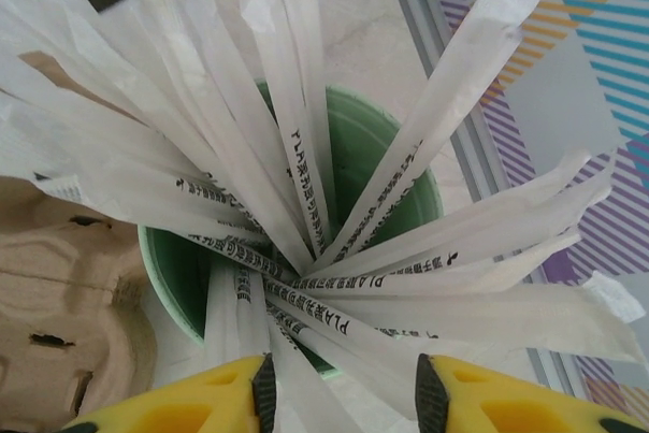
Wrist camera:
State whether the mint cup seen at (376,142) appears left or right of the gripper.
Right
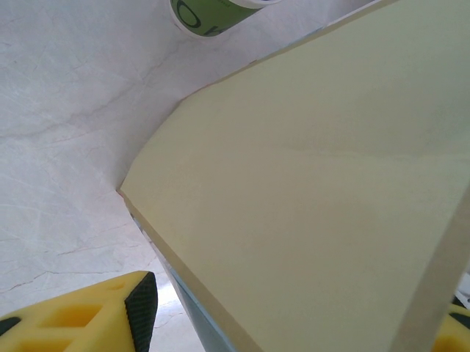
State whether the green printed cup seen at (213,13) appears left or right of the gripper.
Left
